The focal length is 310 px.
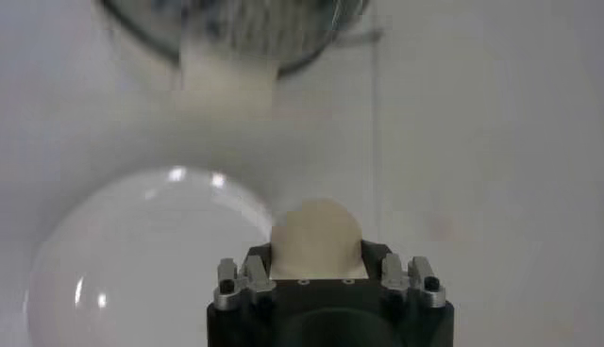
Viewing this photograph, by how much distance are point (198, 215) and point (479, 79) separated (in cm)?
67.9

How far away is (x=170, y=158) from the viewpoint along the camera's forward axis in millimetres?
429

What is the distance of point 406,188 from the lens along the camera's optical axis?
1.984 feet

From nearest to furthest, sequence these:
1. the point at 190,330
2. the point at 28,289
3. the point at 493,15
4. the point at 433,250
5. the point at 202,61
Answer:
the point at 202,61, the point at 28,289, the point at 190,330, the point at 433,250, the point at 493,15

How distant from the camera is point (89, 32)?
1.295 ft

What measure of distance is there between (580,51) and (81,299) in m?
1.24

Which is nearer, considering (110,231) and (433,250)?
(110,231)

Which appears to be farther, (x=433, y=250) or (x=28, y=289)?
(x=433, y=250)

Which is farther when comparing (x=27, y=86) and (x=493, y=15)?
(x=493, y=15)

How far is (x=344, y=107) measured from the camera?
553 mm

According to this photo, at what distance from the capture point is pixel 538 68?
787 mm

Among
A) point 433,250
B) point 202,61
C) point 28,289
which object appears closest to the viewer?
point 202,61

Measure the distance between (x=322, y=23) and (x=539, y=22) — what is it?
0.81 m

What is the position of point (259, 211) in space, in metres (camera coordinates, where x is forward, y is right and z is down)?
(0.463, -0.067, 0.048)

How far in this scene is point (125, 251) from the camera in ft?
1.30

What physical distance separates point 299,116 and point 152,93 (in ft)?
0.72

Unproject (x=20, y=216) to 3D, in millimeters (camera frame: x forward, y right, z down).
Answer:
(357, -330, 43)

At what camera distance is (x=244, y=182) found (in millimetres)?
471

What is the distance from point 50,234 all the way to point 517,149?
904mm

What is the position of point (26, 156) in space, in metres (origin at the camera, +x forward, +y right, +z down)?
(0.362, -0.327, -0.026)

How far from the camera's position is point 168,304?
1.364 feet

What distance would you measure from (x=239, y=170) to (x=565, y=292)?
887 millimetres

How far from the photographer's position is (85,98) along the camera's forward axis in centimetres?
39.0
